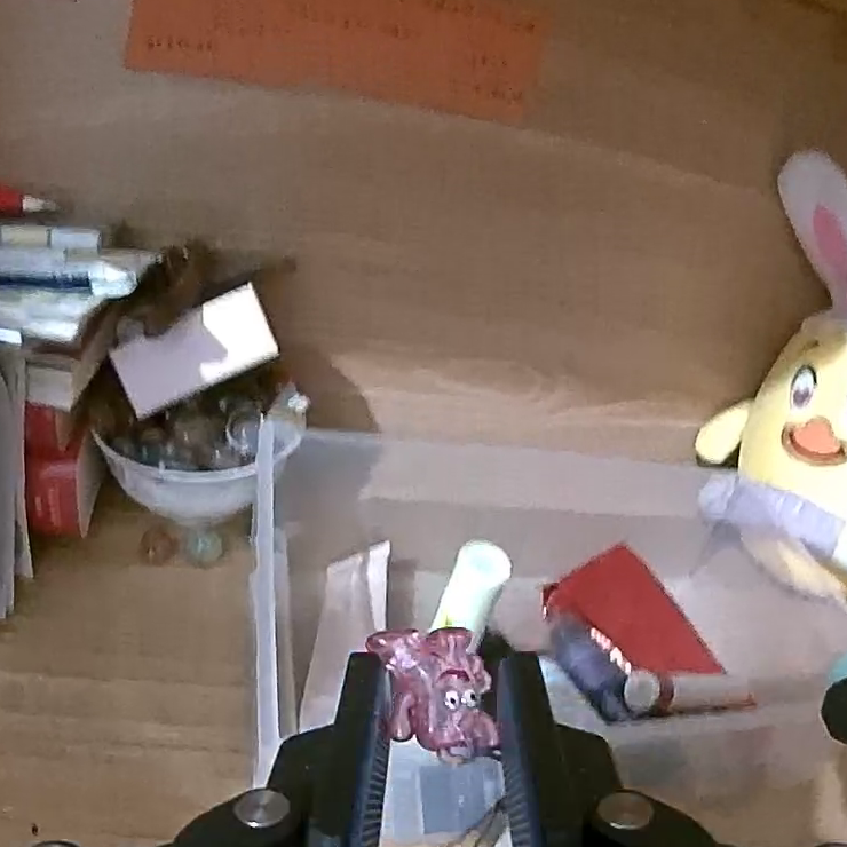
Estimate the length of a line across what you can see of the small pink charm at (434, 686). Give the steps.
True size ≈ 2.5 cm
Endpoints: (420, 630), (453, 759)
Size in pixels = sqrt((453 - 420)^2 + (759 - 630)^2) = 133 px
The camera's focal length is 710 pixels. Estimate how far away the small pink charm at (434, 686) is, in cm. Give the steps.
Depth = focal length * true size / size in pixels = 710 * 2.5 / 133 = 13.3 cm
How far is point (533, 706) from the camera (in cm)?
10.4
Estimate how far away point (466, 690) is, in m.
0.13
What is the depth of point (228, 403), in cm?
32.7
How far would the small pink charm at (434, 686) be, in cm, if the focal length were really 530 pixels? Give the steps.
Depth = focal length * true size / size in pixels = 530 * 2.5 / 133 = 10.0 cm
